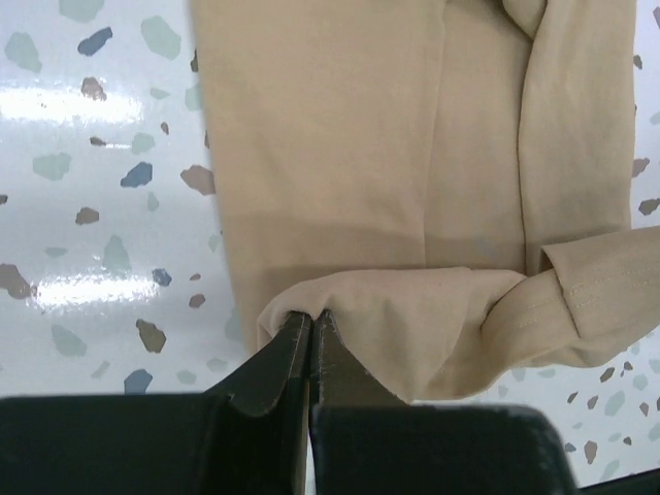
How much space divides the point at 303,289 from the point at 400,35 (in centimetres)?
13.3

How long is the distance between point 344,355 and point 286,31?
15.2 cm

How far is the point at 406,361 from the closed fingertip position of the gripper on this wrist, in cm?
5.2

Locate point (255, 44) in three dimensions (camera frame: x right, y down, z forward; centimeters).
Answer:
(-3.6, -9.2, 17.8)

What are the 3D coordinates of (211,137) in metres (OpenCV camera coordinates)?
(-0.057, -0.052, 0.184)

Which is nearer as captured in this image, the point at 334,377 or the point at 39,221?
the point at 334,377

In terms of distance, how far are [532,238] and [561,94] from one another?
8.1 centimetres

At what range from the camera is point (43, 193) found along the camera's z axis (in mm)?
176

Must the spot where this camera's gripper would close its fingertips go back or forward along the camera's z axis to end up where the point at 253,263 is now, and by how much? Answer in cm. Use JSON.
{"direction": "forward", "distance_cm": 5.2}

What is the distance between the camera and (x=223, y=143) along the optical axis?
18.6 cm

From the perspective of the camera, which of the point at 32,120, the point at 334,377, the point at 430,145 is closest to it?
the point at 334,377

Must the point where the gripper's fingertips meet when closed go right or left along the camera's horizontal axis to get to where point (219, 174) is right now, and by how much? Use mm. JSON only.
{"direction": "left", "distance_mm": 47}

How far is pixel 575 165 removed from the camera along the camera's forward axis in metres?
0.23

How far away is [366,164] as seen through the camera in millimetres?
202

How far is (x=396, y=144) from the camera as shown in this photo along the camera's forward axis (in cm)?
20.4

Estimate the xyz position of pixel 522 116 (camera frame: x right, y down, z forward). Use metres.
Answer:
(0.101, -0.074, 0.218)

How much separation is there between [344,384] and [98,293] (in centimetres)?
15.9

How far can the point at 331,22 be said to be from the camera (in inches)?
7.29

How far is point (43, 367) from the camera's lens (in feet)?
0.62

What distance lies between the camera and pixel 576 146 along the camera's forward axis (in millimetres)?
230

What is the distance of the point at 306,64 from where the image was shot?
0.18m

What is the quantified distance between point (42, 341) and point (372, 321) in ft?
0.51

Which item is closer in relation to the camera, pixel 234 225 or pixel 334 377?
pixel 334 377

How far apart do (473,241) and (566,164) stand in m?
0.07

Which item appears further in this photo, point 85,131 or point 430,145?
point 430,145

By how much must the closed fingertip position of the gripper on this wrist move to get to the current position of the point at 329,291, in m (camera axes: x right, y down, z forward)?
(0.005, -0.009, 0.002)

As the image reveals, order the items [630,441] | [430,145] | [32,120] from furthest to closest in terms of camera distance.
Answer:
[630,441] → [430,145] → [32,120]
